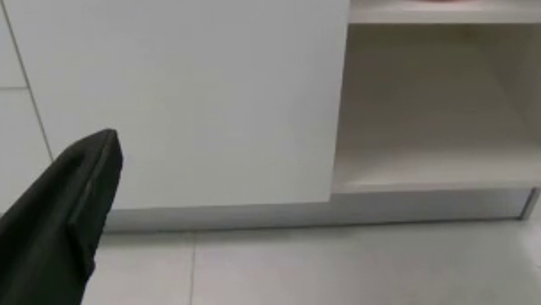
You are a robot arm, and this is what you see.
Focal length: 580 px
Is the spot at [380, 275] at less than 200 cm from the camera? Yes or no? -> yes
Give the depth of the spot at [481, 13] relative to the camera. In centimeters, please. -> 71.8 cm
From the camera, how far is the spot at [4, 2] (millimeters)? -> 664 mm
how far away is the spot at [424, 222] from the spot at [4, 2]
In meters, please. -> 0.674 m
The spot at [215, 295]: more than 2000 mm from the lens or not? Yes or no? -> no
